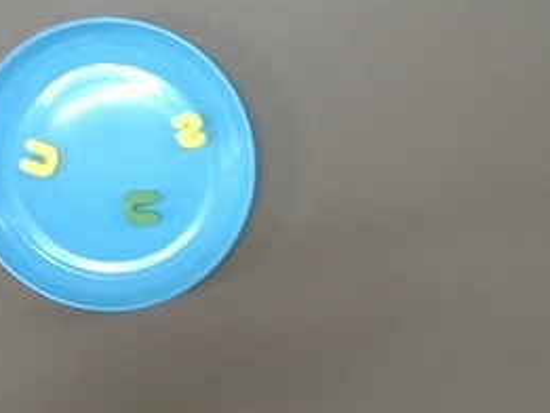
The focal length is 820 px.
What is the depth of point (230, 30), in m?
0.562
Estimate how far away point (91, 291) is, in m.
0.561
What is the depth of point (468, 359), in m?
0.580
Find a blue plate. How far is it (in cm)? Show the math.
Pixel: (108, 148)
Endpoints: (108, 17), (108, 310)
Apparent size = 310 - 17 = 293 px
Physical size: about 19.7 cm
Distance = focal length * physical size / apparent size = 820 * 19.7 / 293 = 55.1 cm
